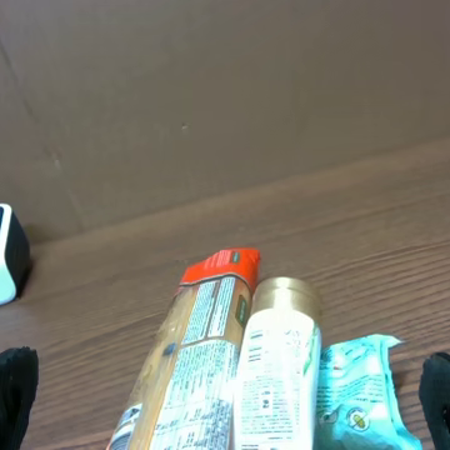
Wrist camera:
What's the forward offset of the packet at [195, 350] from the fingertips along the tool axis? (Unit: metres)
0.14m more.
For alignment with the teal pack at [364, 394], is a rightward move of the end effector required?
yes
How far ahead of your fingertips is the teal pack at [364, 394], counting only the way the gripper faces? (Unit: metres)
Approx. 0.10m.
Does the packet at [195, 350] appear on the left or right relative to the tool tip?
Left, judging by the image.
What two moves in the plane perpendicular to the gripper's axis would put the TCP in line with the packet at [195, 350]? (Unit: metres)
The gripper should go 0.02m left and 0.12m down.
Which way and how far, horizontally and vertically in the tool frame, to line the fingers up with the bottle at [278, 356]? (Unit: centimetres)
Move 3cm right and 10cm down.
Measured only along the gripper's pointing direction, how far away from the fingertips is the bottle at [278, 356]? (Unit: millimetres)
The bottle at [278, 356]: 108mm.
